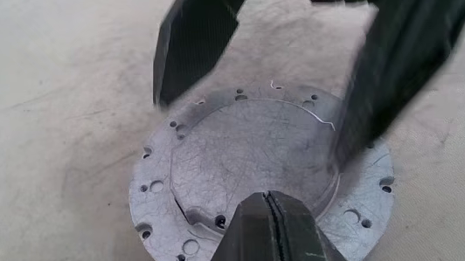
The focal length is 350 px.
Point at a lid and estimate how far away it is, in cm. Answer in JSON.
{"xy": [260, 182], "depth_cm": 12.1}
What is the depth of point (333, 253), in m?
0.069
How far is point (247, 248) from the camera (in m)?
0.065
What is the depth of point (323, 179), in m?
0.117
